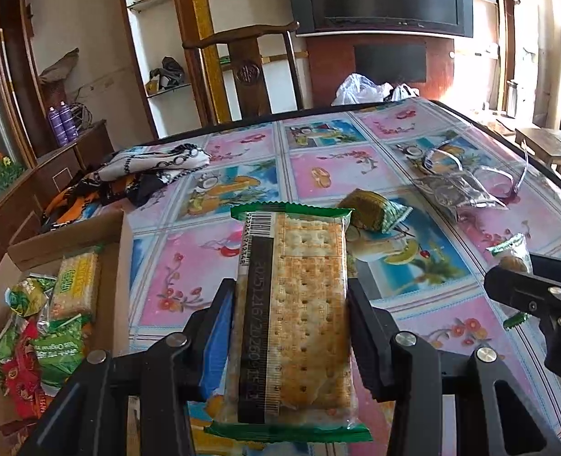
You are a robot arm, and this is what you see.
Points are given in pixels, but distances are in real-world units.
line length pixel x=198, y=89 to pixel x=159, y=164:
1134 millimetres
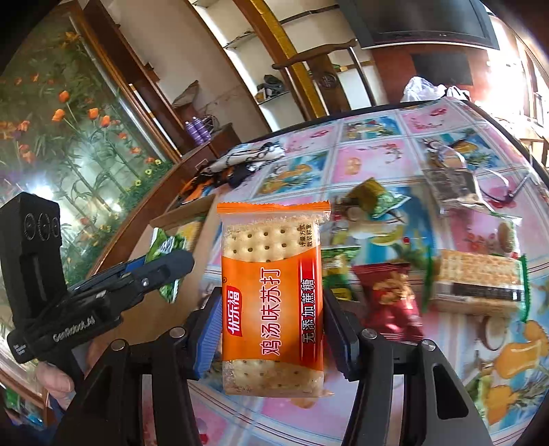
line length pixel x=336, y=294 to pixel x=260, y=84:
1571 millimetres
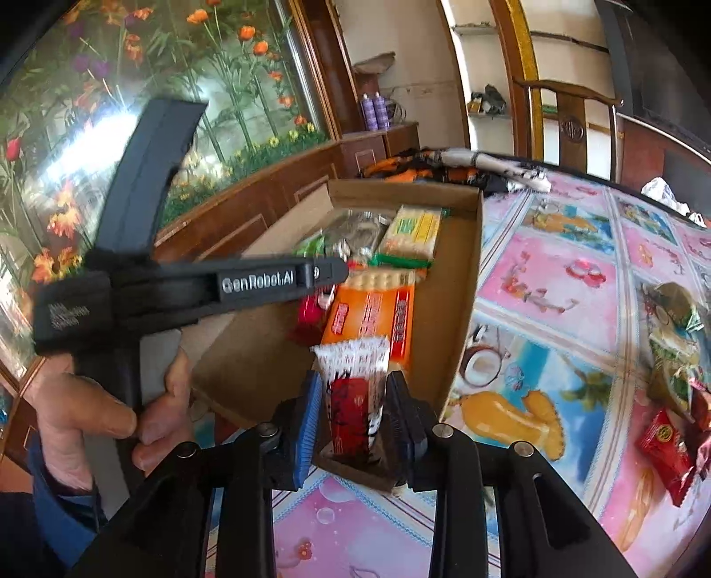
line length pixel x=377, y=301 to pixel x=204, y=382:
152 millimetres
